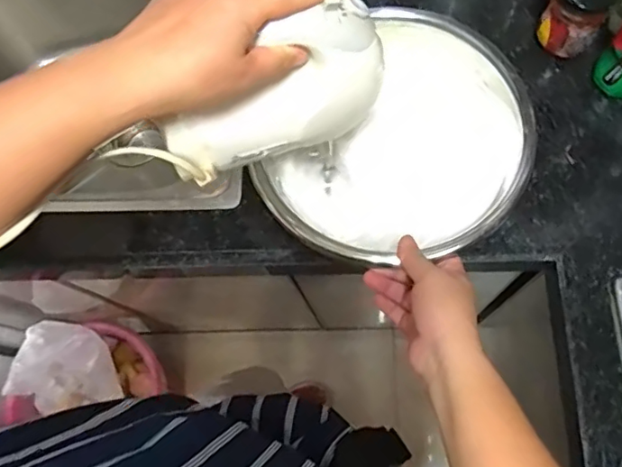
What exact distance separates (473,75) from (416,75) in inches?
2.43

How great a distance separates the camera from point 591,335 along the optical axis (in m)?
0.53

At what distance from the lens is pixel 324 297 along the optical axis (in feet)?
4.08

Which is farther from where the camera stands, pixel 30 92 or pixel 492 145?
pixel 492 145

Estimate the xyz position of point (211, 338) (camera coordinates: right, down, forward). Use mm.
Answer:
(-240, 255, 1408)

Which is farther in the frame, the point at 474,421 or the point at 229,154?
the point at 229,154

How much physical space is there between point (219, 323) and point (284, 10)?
997 mm

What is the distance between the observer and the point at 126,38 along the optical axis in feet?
1.03

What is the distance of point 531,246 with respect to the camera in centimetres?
56.3

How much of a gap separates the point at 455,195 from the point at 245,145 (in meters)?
0.28

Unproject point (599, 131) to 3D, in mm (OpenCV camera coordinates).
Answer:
(333, -118, 595)

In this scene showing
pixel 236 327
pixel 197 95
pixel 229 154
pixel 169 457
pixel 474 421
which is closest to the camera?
pixel 169 457

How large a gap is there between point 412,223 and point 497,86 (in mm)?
175

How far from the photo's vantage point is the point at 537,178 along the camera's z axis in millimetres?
576

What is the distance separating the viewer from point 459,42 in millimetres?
551

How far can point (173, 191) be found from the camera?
0.65 meters

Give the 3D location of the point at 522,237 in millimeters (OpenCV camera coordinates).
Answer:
(225, 4, 566)

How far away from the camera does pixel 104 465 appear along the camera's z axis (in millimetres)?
255

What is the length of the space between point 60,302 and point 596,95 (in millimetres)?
995

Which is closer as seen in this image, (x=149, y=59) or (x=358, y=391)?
(x=149, y=59)

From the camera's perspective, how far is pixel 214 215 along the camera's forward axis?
24.00 inches

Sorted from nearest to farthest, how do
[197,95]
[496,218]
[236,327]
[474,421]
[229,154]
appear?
[197,95] < [474,421] < [229,154] < [496,218] < [236,327]

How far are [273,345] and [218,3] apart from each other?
114.6cm
